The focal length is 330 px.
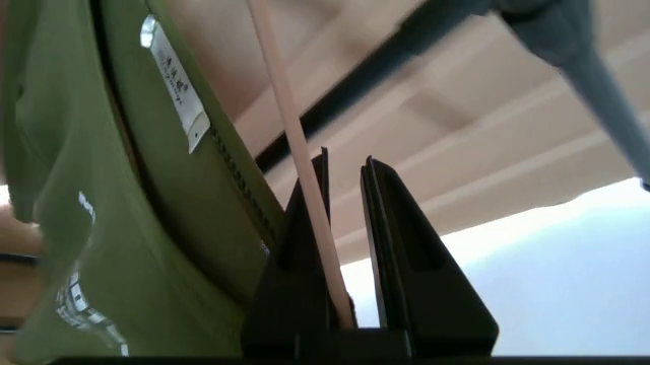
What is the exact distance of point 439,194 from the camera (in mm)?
809
